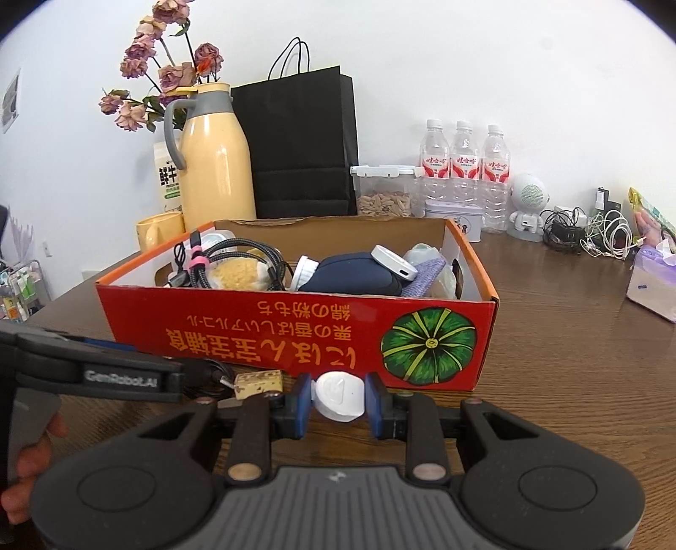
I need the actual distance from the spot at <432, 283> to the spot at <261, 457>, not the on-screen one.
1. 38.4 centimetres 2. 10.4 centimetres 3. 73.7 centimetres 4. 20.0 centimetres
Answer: 4. 20.0 centimetres
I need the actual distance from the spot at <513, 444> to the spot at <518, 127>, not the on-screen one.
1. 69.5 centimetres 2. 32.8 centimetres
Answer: 1. 69.5 centimetres
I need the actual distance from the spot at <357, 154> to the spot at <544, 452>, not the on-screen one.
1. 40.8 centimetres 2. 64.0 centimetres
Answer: 2. 64.0 centimetres
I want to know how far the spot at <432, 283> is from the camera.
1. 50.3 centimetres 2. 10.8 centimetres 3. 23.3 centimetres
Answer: 3. 23.3 centimetres
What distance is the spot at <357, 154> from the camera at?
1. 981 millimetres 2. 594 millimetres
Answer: 2. 594 millimetres
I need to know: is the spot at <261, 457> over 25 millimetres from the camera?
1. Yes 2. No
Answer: 1. Yes
